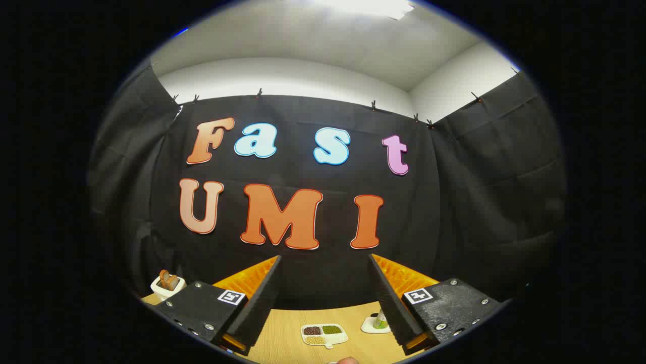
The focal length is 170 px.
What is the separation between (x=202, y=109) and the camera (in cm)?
66.1

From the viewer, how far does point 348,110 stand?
33.63 inches

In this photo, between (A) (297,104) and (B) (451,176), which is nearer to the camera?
(B) (451,176)

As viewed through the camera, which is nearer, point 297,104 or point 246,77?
point 297,104

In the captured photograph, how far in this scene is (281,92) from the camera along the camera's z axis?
4.592ft

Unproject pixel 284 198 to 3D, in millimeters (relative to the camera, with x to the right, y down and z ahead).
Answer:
(-178, 49, 669)

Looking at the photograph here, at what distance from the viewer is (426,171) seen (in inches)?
31.35

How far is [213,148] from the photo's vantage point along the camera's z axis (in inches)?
25.03

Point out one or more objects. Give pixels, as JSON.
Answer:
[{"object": "wooden table", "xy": [283, 344]}, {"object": "small white divided dish", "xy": [324, 334]}]

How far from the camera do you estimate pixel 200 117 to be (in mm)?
647

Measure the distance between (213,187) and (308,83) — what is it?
164.7cm

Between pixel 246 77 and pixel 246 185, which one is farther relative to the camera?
pixel 246 77

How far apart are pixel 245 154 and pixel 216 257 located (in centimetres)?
55.1

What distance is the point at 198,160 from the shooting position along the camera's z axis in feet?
1.99

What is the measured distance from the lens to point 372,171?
2.551ft

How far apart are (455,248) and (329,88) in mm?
1999

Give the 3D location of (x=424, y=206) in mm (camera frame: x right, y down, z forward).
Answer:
(510, 107, 758)

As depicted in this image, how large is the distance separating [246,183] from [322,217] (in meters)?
0.36
